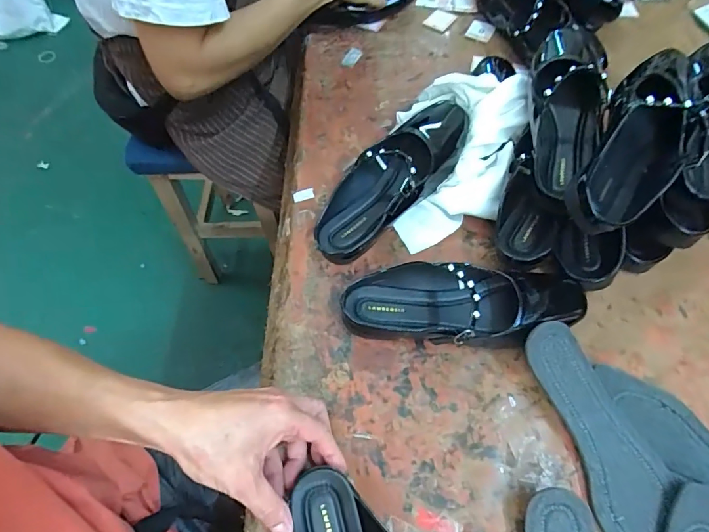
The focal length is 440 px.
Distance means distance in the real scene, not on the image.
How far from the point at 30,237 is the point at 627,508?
73.48 inches

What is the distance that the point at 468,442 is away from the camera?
1.346 feet

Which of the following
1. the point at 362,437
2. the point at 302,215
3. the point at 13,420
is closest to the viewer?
the point at 13,420

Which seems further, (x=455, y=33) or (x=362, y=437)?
(x=455, y=33)

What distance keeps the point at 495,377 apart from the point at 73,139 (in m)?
1.80

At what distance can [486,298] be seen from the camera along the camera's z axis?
0.47m

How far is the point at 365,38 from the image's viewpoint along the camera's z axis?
2.278 ft

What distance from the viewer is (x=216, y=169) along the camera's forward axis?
72.1 cm

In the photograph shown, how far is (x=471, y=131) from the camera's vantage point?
1.718 ft

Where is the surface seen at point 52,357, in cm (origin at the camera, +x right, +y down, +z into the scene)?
(-22.3, 6.8, 32.6)

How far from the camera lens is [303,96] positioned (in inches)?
24.56

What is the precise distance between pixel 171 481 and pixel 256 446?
0.664 ft

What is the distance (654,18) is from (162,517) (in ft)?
3.20

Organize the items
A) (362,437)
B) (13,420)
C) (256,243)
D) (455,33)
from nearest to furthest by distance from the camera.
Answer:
(13,420)
(362,437)
(455,33)
(256,243)

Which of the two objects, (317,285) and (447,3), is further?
(447,3)

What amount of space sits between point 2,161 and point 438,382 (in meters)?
1.88

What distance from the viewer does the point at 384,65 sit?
26.11 inches

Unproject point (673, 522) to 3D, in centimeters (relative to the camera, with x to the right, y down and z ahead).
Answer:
(26.5, 21.3, 36.6)

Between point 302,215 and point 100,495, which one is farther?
point 302,215

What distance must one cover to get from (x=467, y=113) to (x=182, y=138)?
0.45 m

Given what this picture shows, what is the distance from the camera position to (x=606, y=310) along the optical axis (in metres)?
0.47

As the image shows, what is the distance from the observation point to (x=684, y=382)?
0.43 m

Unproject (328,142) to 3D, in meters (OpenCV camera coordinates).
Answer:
(-0.034, -0.164, 0.586)
